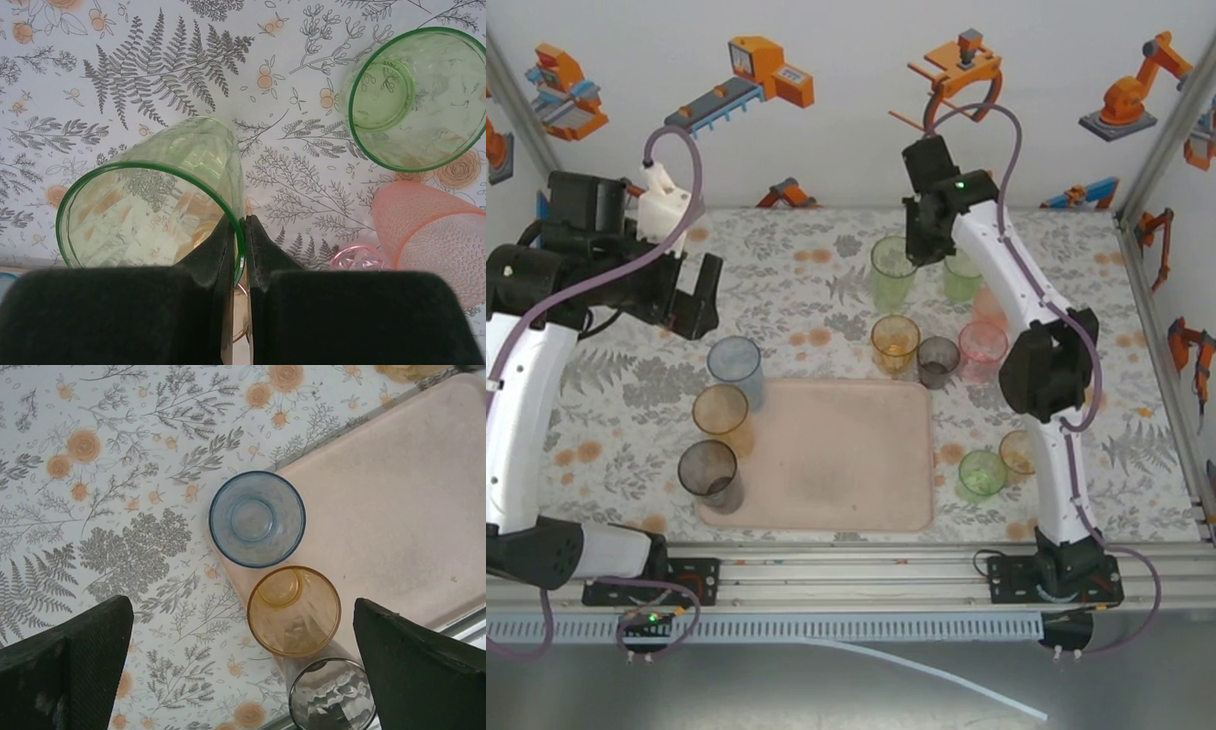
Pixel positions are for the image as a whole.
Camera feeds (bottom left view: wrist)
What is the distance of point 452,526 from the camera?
1.489 ft

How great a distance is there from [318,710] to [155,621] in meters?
0.232

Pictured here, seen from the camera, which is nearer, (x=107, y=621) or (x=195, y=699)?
(x=107, y=621)

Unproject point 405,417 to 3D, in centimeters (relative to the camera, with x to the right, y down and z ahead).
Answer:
(19.7, -15.7, 44.2)

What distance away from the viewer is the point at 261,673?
1.540 feet

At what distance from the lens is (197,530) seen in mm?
452

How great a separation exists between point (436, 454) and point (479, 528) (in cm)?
10.9

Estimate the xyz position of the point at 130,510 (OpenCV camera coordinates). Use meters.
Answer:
(-0.140, -0.046, 0.449)

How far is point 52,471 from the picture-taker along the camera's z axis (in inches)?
17.45

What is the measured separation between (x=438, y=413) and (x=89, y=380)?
42.4cm

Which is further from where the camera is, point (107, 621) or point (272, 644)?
point (272, 644)

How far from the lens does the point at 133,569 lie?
0.455 meters

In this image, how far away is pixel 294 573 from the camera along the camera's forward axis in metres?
0.368

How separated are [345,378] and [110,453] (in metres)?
0.301

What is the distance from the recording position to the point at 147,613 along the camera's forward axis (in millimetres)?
460

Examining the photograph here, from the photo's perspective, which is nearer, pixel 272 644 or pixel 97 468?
pixel 272 644

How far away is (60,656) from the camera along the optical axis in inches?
3.52
